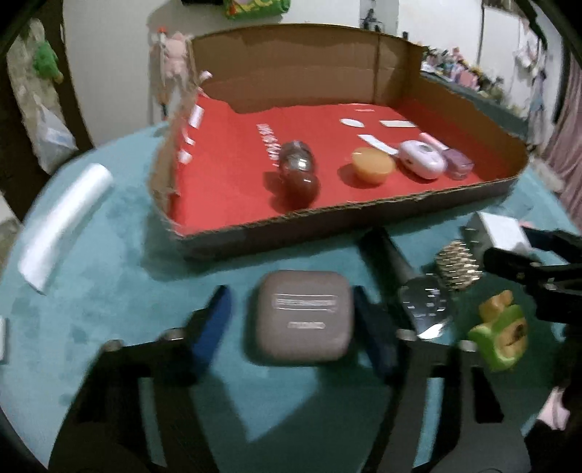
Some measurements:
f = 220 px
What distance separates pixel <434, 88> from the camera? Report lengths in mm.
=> Approximately 247 mm.
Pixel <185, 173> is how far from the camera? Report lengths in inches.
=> I'd estimate 5.8 in.
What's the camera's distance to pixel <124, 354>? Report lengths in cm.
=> Around 5.8 cm.
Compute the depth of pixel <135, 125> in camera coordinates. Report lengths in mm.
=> About 1014 mm from the camera.
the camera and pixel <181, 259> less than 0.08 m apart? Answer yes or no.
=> no
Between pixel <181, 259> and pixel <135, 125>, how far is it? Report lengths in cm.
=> I'd say 139.4 cm.
